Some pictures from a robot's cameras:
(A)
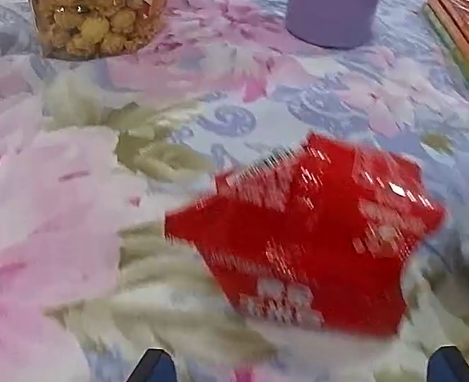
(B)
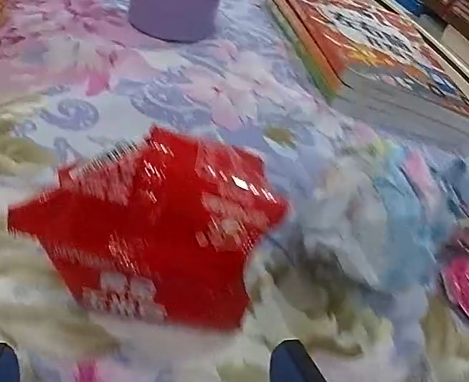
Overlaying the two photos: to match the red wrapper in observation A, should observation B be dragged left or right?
right
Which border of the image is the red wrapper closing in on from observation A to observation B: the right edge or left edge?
left edge
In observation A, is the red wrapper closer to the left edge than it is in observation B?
no
